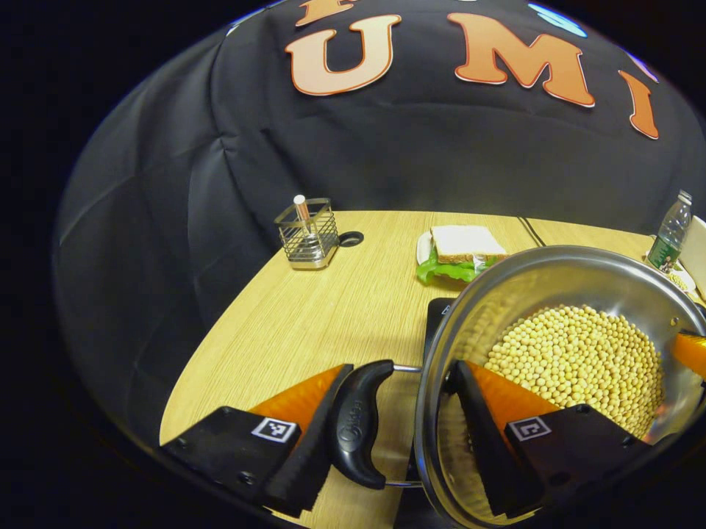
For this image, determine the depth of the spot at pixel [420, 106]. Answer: Depth: 37.8 cm.
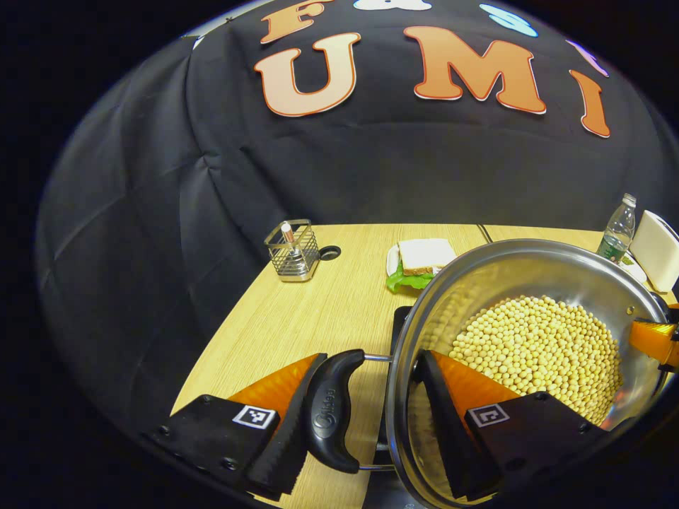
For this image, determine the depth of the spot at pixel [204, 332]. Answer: Depth: 62.7 cm.
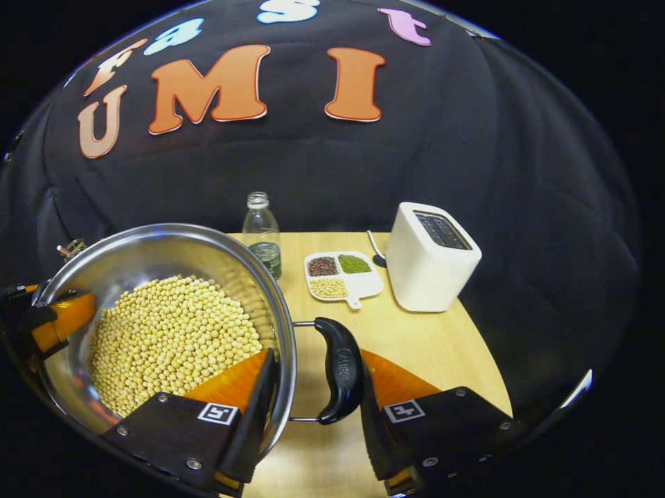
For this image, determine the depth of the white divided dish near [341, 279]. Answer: Depth: 43.9 cm.
